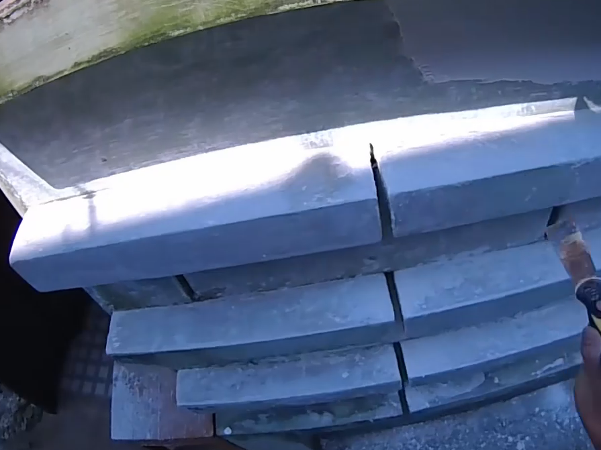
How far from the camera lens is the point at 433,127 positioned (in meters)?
0.44

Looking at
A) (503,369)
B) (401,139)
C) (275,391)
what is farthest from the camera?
(503,369)

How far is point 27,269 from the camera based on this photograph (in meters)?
0.49

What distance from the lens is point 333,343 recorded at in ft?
2.08

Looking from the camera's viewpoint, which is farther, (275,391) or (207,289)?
(275,391)

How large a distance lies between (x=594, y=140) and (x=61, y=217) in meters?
0.68

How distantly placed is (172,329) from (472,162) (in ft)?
1.81

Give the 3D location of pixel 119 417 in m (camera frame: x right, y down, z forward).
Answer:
(-0.689, 0.685, 1.274)

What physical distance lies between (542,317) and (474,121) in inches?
23.96

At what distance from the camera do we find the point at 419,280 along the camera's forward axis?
64.8cm

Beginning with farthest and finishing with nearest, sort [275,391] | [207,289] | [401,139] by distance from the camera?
[275,391]
[207,289]
[401,139]

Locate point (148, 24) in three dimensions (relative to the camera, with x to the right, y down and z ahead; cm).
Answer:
(-11.9, -14.0, 26.2)

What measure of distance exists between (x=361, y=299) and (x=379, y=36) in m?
0.41

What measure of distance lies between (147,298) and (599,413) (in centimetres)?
69.3

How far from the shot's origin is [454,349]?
0.82 m

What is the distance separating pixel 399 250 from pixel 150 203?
37.3 cm

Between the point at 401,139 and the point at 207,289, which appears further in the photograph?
the point at 207,289

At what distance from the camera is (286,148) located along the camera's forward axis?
50.4 cm

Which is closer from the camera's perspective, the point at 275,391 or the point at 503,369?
the point at 275,391

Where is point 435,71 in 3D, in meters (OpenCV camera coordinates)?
(0.137, -0.161, 0.393)

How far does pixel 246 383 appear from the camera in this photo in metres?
0.88

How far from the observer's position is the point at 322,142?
0.46 metres

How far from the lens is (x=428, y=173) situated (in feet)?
1.34
